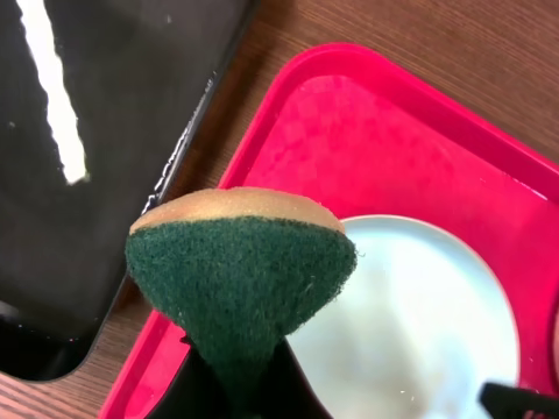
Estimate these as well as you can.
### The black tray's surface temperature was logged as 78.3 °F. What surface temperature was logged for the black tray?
The black tray's logged surface temperature was 78.3 °F.

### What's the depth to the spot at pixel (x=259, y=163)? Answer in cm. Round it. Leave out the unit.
23

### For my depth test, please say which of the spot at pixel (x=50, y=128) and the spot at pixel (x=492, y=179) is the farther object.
spot at pixel (x=492, y=179)

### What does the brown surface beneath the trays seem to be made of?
It seems to be made of wood, or something with a wood-grain finish.

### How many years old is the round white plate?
The photo doesn't show how old the plate is, so I can't tell.

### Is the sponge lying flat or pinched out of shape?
The sponge is pinched out of shape.

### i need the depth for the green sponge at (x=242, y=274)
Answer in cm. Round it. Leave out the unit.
7

